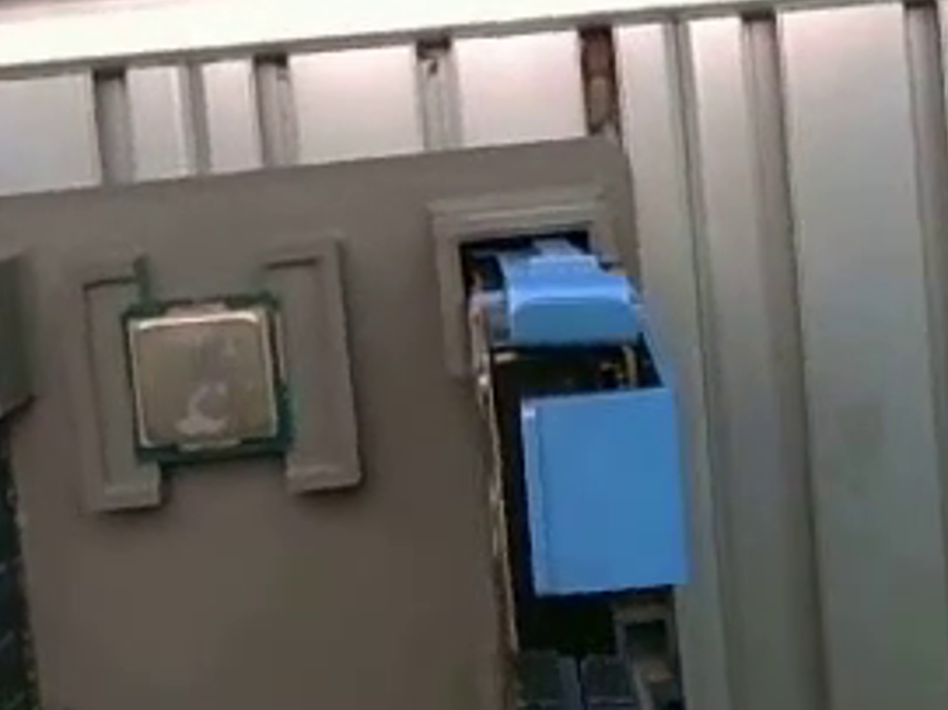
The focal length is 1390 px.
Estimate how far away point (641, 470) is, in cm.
18.2
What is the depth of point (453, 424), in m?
0.334
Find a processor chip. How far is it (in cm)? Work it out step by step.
Location: (204, 365)
Opposite edges: (197, 306), (212, 452)
Size in pixels = √((212 − 197)² + (452 − 306)²) = 147 px
Physical size ≈ 3.4 cm
Distance = focal length × physical size / size in pixels = 1390 × 3.4 / 147 = 32.1 cm
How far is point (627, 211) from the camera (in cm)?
33.7
